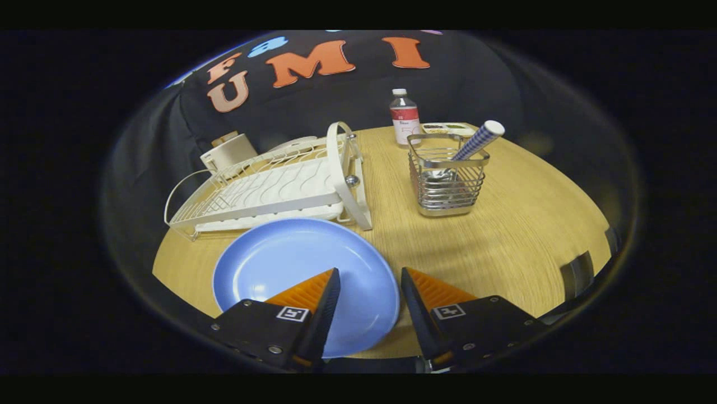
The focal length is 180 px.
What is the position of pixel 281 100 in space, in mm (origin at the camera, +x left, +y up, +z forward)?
(309, 468, 516)

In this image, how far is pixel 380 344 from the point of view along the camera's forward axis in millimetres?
116

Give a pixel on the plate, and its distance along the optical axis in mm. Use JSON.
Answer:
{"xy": [291, 264], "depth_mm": 184}

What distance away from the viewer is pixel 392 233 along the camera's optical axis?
22.2 cm

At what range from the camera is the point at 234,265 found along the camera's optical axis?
0.175m

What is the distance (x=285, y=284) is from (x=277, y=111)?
693 millimetres

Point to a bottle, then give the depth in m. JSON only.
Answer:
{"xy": [404, 118], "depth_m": 0.342}

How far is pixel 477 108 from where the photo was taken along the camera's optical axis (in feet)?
1.776

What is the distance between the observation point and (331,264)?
0.581ft

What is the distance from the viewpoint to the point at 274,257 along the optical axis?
0.623 feet

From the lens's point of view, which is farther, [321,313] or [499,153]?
[499,153]

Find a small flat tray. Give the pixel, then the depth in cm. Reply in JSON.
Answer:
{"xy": [448, 128], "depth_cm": 45.3}

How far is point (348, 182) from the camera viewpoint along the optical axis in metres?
0.178

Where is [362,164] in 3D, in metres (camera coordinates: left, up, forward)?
(0.003, 0.112, 0.385)

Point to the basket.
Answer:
[446, 182]

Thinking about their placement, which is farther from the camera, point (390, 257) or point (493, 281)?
point (390, 257)

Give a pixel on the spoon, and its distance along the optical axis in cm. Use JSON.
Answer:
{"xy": [476, 143], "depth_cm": 11.7}

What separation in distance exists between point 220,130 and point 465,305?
3.222 ft

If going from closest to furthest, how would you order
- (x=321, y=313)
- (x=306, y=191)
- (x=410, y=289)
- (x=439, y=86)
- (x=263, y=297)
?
(x=321, y=313), (x=410, y=289), (x=263, y=297), (x=306, y=191), (x=439, y=86)

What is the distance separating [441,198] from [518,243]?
12.1 cm

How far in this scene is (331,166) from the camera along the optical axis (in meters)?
0.172

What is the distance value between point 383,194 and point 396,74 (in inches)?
22.00

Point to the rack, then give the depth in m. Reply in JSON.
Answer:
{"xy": [263, 191], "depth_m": 0.353}
